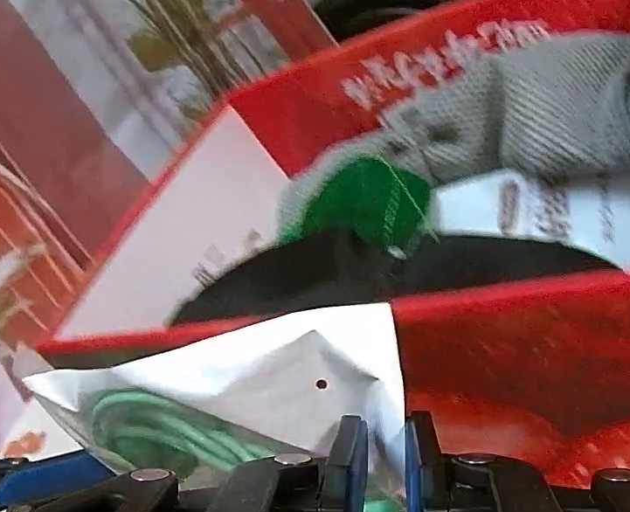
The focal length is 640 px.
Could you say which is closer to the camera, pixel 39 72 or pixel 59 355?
pixel 59 355

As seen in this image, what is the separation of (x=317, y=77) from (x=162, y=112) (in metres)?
0.39

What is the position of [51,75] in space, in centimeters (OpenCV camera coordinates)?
(-28.4, -19.2, 64.1)

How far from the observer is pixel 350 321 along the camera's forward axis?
0.480 ft

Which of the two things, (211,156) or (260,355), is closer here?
(260,355)

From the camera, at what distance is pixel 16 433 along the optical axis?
1.817ft

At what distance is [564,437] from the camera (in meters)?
0.19

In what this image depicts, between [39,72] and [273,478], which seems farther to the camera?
[39,72]

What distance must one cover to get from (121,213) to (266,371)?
0.59 m

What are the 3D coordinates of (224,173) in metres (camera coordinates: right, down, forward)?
(-0.061, -0.055, 0.434)

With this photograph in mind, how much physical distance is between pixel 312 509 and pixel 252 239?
1.167ft

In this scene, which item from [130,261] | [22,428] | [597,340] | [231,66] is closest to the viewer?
[597,340]

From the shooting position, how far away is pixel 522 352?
0.538 feet

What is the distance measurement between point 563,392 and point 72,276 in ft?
1.89

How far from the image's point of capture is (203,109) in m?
0.79

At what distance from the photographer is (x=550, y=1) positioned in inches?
12.19

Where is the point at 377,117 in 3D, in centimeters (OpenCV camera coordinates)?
(3.9, -8.8, 40.7)

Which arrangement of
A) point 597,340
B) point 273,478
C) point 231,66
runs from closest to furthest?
point 273,478, point 597,340, point 231,66

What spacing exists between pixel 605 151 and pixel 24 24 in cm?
59.8

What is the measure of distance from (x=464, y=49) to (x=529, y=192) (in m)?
0.10

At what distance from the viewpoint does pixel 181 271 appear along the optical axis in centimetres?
38.6

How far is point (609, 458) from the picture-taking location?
0.19 meters

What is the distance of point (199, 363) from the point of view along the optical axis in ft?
0.51
